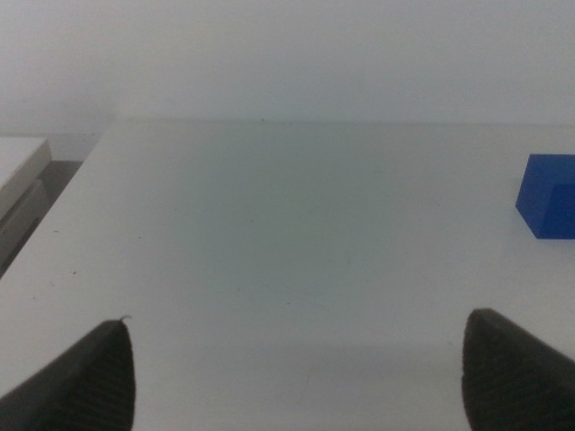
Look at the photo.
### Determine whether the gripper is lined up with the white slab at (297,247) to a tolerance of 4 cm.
no

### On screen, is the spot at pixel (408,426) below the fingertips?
yes

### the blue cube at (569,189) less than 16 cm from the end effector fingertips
no

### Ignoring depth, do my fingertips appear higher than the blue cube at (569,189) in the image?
no

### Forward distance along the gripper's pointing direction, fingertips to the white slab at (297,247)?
279 mm

